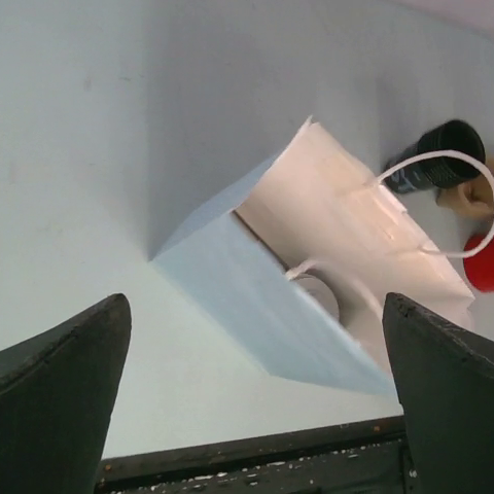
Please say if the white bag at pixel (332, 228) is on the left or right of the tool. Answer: Right
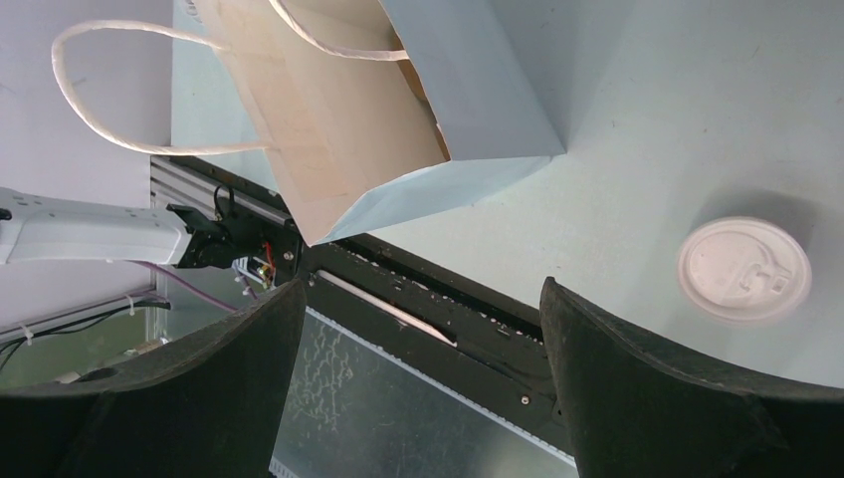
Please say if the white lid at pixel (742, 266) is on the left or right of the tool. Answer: Right
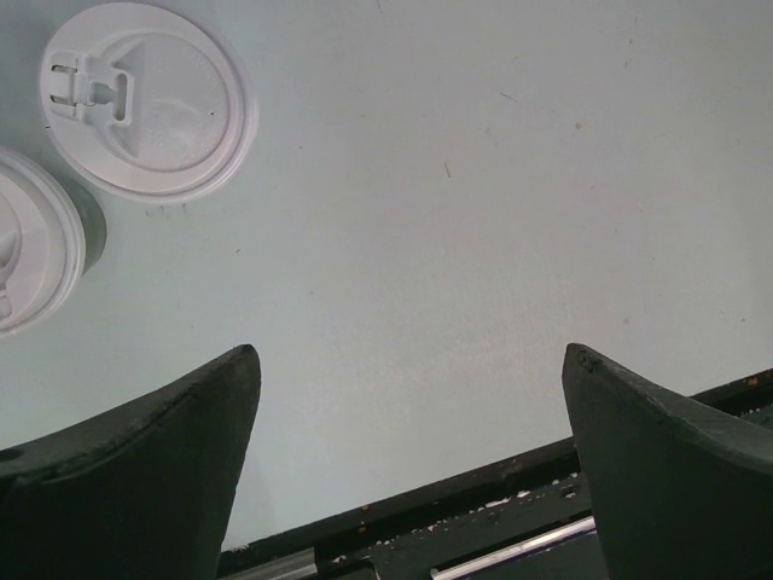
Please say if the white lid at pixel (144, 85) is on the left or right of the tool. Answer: Left
